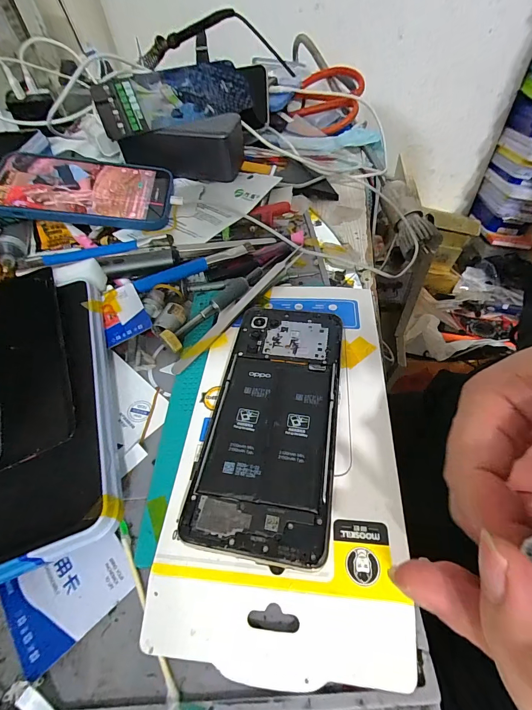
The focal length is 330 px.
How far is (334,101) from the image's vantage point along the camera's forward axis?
1.445 feet

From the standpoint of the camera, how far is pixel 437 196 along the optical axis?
95.0cm

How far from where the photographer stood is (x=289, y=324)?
0.781 ft

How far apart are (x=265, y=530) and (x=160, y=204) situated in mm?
308

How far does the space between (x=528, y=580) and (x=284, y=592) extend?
0.326 ft

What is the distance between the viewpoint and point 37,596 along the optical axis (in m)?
0.160

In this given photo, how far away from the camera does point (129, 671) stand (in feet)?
0.466

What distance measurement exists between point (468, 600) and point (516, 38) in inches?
42.00

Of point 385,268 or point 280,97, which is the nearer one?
point 280,97

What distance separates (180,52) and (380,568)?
0.782m

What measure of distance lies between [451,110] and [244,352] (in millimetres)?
955

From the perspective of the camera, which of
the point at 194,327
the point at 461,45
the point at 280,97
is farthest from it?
the point at 461,45

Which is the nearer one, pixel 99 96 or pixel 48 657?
pixel 48 657

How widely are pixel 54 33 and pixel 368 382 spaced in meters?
0.980

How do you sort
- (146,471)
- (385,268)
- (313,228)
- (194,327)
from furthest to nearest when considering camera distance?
(385,268) > (313,228) > (194,327) > (146,471)

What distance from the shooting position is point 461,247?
2.935 ft

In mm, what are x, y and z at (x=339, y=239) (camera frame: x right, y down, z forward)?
(73, -115, 332)

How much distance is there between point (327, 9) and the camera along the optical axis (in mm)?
707

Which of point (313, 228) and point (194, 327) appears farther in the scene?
point (313, 228)

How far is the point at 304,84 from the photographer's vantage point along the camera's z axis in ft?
1.570

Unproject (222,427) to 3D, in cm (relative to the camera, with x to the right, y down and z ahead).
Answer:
(-2.5, 4.2, 19.2)

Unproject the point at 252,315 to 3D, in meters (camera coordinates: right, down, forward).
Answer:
(-0.010, -0.030, 0.247)

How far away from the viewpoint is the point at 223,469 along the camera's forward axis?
0.581 feet
